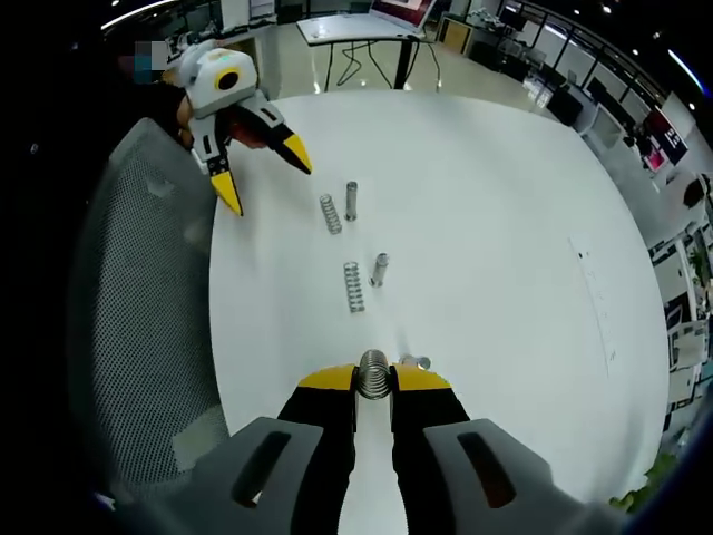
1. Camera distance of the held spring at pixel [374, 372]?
about 113 mm
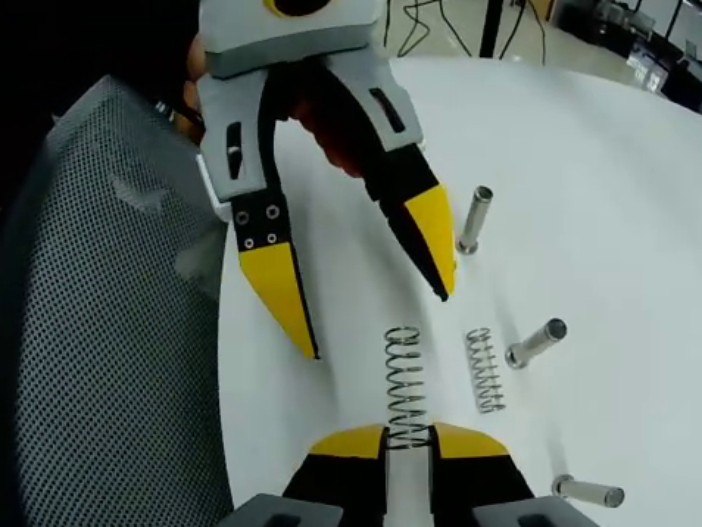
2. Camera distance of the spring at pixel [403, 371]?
about 177 mm
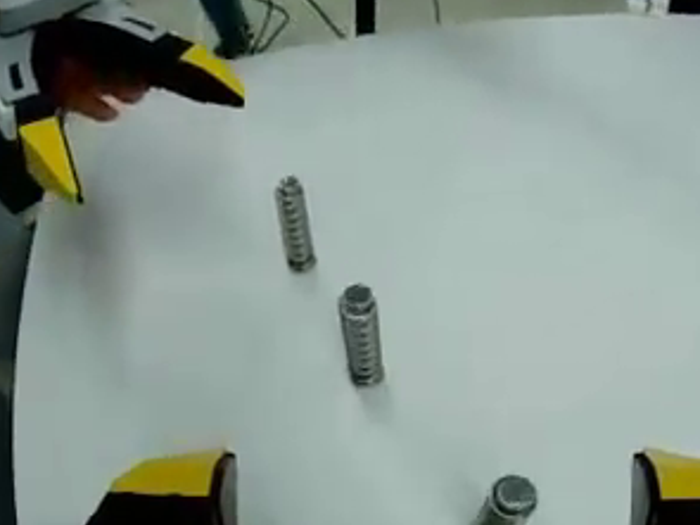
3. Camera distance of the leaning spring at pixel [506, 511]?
about 138 mm
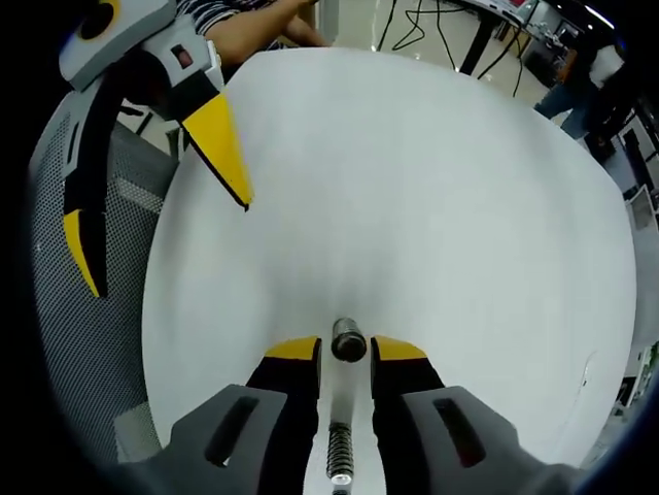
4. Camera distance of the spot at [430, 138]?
about 182 mm
